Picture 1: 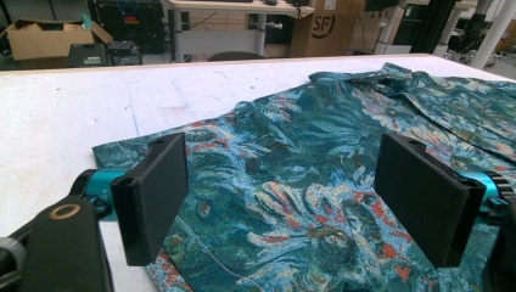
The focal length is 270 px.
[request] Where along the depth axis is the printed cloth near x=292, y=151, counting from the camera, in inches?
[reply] 8.8 inches
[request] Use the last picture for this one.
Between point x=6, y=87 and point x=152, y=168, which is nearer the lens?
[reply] point x=152, y=168
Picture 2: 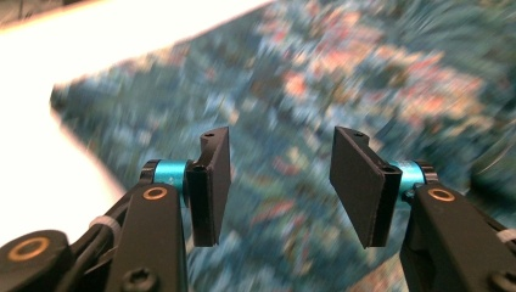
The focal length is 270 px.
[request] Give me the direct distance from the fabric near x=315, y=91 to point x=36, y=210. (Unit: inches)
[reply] 7.8 inches
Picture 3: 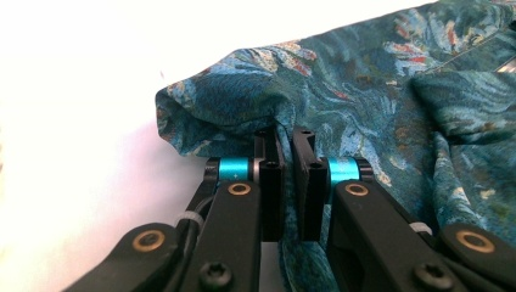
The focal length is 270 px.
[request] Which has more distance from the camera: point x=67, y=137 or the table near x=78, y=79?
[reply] the table near x=78, y=79
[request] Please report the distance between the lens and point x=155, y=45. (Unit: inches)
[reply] 6.9 inches
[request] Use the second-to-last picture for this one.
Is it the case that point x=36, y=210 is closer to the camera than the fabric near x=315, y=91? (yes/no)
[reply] yes
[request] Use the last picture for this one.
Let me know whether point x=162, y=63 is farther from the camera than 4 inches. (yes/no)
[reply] yes
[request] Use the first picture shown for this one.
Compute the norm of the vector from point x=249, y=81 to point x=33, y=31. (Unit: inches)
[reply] 88.0 inches
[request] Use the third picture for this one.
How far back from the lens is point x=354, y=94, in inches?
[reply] 6.7 inches
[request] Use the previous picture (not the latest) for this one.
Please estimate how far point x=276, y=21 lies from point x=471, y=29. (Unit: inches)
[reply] 7.8 inches
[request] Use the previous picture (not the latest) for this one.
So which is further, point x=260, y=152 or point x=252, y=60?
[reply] point x=252, y=60
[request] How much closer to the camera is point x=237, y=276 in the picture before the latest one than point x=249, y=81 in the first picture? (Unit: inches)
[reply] 9.4 inches
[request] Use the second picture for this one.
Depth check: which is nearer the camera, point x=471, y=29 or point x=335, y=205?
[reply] point x=335, y=205
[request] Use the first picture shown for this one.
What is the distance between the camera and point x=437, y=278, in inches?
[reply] 5.6 inches
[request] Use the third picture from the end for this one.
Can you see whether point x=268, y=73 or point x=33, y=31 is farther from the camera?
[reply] point x=33, y=31
